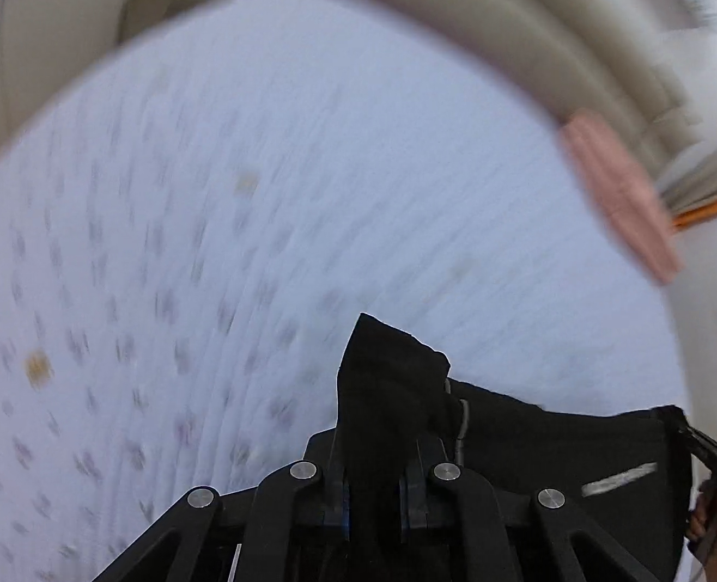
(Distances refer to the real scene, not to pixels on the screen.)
1. How distant is pixel (97, 398) from pixel (130, 263)? Roughly is fine.
9 cm
2. From this vantage point, how far off is pixel (297, 87)? Roughly is fine.
36 cm
3. Of the two, pixel (130, 263) and pixel (526, 299), which one is farther back?
pixel (526, 299)
4. Find the depth of pixel (342, 54). Roughly is fine.
47 cm
5. Which is at a greater distance from the camera, pixel (467, 65) or pixel (97, 398)?
pixel (467, 65)
6. Give me the range from the camera to pixel (257, 427). Roughly is fine.
18 cm
